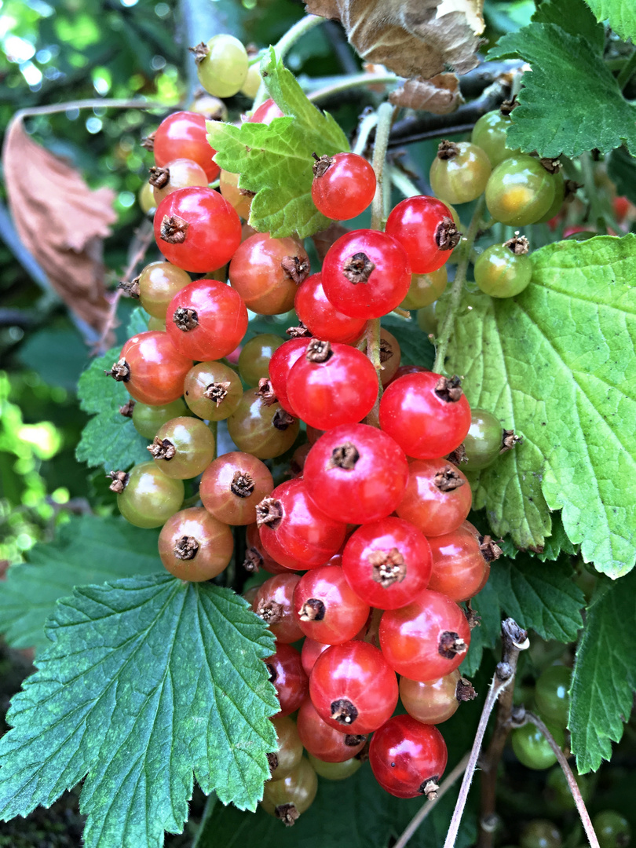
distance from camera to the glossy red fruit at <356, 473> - 80 mm
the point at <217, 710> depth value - 94 mm
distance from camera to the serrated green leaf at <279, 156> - 95 mm
